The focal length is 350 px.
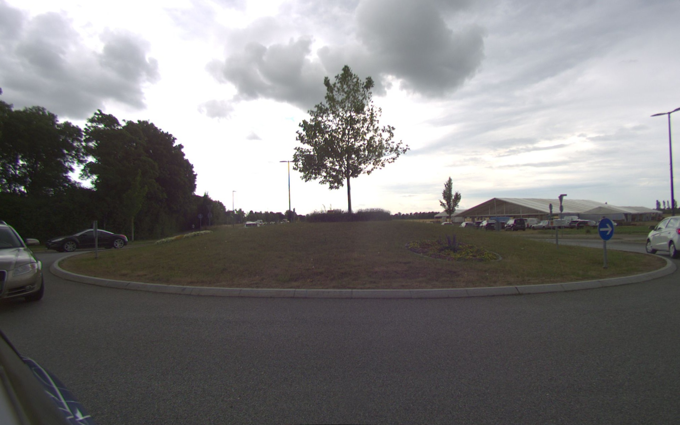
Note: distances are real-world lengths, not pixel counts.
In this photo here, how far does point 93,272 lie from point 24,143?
105ft

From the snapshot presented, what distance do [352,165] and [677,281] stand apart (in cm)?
1177

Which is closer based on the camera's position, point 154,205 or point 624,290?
point 624,290

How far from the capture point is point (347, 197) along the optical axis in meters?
18.1

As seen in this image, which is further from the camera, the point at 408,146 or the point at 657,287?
the point at 408,146

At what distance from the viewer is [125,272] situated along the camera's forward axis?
29.4 ft

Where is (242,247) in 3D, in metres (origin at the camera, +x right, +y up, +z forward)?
(-2.83, -1.08, 10.80)

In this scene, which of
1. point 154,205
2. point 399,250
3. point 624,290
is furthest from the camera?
point 154,205

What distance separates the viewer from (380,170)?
61.8ft

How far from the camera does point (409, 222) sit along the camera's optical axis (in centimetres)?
1690

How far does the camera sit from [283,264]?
8659 mm

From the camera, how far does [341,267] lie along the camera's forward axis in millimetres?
8252

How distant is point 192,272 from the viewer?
8.53 m

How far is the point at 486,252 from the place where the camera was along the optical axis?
1047cm

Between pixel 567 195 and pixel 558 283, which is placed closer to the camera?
pixel 558 283

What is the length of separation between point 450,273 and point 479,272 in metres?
0.74

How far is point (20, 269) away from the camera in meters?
6.29

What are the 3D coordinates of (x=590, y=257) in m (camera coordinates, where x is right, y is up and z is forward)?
(8.07, -1.42, 11.14)

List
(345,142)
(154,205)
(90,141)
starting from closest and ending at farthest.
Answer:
(345,142) → (90,141) → (154,205)

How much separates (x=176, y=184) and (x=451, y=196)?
33821mm

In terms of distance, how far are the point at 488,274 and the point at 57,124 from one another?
4504 cm

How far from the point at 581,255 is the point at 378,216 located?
309 inches

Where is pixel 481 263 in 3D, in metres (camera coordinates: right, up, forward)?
(3.74, -1.30, 9.00)
